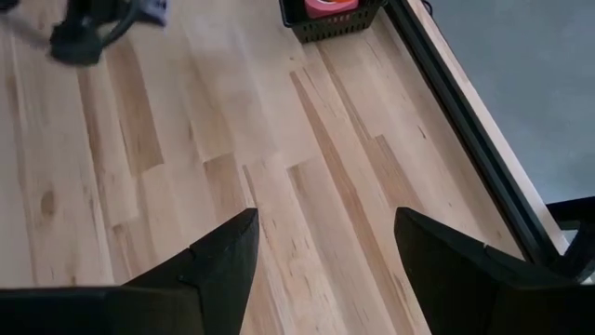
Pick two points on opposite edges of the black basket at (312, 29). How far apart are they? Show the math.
Actual size ≈ 10.3 cm
Opposite edges: (284, 21), (371, 21)
Apparent size = 371 - 284 = 87 px
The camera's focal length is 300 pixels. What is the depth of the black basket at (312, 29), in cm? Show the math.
Depth = focal length * actual size / apparent size = 300 * 10.3 / 87 = 35.5 cm
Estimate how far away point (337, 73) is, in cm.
36.0
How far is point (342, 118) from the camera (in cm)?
34.5
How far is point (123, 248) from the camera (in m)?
0.338
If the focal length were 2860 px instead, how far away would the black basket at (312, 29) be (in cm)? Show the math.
Depth = focal length * actual size / apparent size = 2860 * 10.3 / 87 = 338.6 cm
